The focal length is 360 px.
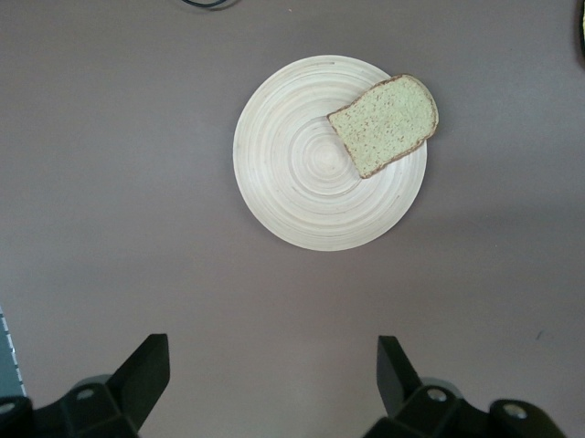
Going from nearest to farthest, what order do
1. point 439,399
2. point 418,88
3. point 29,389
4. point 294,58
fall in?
point 439,399 → point 418,88 → point 294,58 → point 29,389

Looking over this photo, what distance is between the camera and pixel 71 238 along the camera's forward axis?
0.677 meters

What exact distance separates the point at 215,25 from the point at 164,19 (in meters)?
0.088

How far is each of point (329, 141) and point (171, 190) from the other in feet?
0.962

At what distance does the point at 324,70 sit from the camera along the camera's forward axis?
0.532 metres

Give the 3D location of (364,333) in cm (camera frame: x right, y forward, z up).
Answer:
(12.5, 64.0, -20.1)

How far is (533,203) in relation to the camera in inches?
22.16

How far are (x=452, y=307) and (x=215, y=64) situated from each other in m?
0.577

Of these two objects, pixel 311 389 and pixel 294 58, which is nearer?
pixel 294 58

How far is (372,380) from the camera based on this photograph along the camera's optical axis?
655mm

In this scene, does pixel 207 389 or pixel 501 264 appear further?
pixel 207 389

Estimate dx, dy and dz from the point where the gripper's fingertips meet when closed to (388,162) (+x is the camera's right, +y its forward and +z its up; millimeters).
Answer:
(155, 383, 155)

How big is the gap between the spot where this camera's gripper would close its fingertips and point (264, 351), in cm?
54.2

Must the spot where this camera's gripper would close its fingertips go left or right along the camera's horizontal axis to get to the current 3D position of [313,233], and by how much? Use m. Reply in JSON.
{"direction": "right", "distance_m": 0.041}

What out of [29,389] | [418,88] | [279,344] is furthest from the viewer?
[29,389]

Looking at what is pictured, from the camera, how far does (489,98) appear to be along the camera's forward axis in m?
0.542

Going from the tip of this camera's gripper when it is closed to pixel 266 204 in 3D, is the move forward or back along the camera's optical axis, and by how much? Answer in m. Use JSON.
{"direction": "forward", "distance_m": 0.427}

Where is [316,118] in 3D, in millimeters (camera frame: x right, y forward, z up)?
(34, 569, 169)

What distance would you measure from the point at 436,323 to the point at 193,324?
1.471ft

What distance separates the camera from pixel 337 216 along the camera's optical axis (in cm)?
59.0

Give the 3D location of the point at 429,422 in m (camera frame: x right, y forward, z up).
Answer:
(0.035, 0.092, -0.052)

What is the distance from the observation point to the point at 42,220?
2.221 ft

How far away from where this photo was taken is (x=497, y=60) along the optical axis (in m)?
0.531

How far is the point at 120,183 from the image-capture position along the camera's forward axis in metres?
0.643

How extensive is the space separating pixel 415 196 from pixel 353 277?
0.175 metres

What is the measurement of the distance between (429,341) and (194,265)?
44.7 centimetres

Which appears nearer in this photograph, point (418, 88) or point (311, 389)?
point (418, 88)
